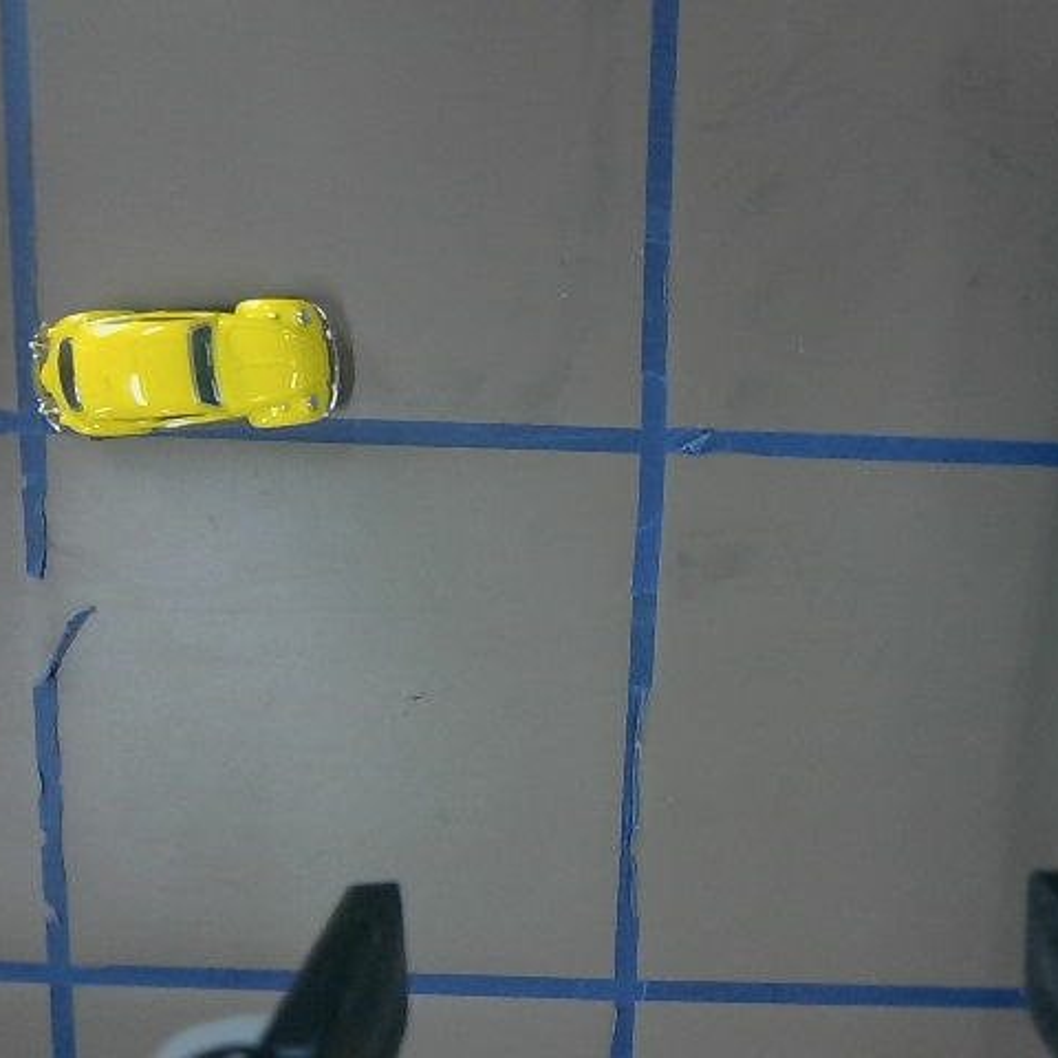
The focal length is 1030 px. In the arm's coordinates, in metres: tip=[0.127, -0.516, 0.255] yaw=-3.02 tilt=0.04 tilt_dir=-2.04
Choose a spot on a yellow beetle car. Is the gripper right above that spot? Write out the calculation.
Yellow beetle car: at (122, 373)
Spot straight below the gripper: (651, 618)
Gap right in the picture ~ -0.189 m
Gap up in the picture ~ 0.101 m
Picture right, in the arm's axes = (cos(yaw), sin(yaw)) = (cos(-3.02), sin(-3.02)) = (-0.993, -0.121)
Picture up, in the arm's axes = (-sin(yaw), cos(yaw)) = (0.121, -0.993)
Move = gap right * picture right + gap up * picture up = -0.189 * (-0.993, -0.121) + 0.101 * (0.121, -0.993) = (0.200, -0.077) m
New position = tip + move = (0.127, -0.516) + (0.200, -0.077) = (0.327, -0.593) m
Distance to move = sqrt(0.200**2 + (-0.077)**2) = 0.214 m
Lined up (within 0.02 m)? 0.214 >= 0.02, so no
